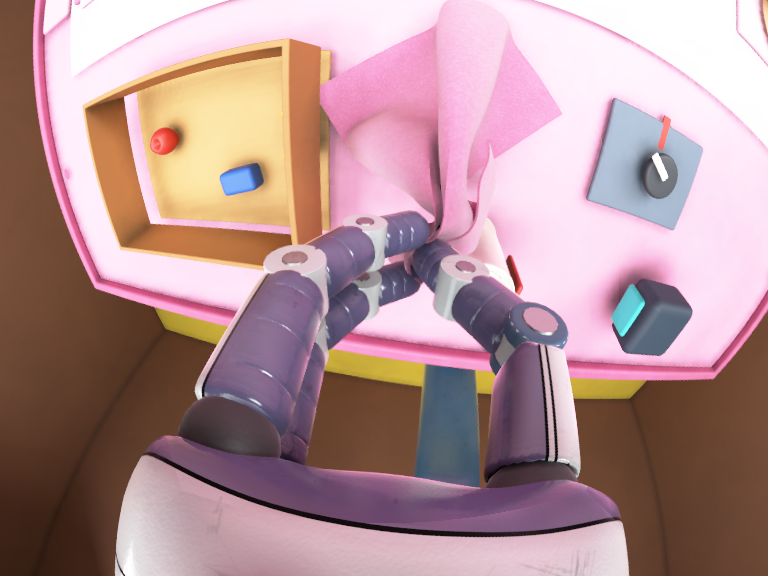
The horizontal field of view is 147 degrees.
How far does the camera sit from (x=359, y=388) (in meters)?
1.702

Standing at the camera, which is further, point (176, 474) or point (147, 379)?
point (147, 379)

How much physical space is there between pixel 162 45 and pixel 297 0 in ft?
0.528

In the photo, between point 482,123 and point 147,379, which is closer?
point 482,123

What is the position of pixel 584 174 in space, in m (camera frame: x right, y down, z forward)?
(0.180, -0.102, 0.214)

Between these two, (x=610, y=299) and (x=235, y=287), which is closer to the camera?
(x=610, y=299)

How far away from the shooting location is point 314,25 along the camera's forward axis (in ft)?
0.565

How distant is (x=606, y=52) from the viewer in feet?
0.464

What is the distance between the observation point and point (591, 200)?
0.219 m

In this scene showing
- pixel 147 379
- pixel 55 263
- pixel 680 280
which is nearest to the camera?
pixel 680 280

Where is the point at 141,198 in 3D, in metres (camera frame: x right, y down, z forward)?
(-0.286, -0.105, 0.261)

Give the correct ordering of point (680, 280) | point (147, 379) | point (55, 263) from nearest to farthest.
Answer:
point (680, 280)
point (55, 263)
point (147, 379)

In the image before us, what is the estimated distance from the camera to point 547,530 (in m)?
0.025

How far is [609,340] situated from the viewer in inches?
12.80

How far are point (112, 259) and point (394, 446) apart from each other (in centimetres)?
147.2

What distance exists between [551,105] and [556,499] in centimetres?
26.0

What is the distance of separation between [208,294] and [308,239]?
25.4 cm

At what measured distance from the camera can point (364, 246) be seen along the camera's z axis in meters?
0.095

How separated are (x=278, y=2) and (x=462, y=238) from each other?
0.820 ft

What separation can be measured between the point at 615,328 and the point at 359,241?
319 millimetres

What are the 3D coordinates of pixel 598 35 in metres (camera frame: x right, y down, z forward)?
(0.174, -0.205, 0.134)

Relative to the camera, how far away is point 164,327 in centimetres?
187.8

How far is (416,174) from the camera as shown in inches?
5.09
